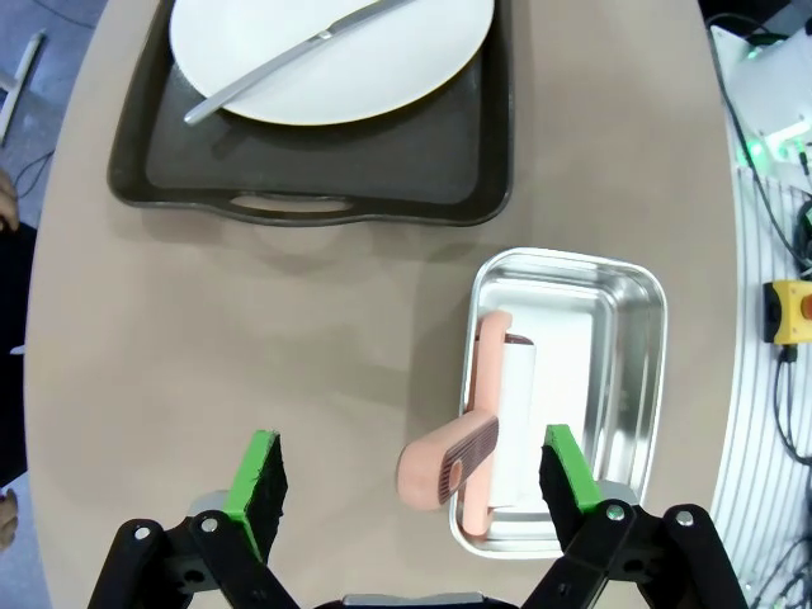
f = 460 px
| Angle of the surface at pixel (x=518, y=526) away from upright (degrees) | 14 degrees |
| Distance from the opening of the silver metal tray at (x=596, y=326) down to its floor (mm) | 56 mm |
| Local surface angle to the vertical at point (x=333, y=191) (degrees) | 87 degrees |
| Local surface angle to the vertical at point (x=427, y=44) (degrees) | 82 degrees |
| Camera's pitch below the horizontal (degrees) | 86 degrees |
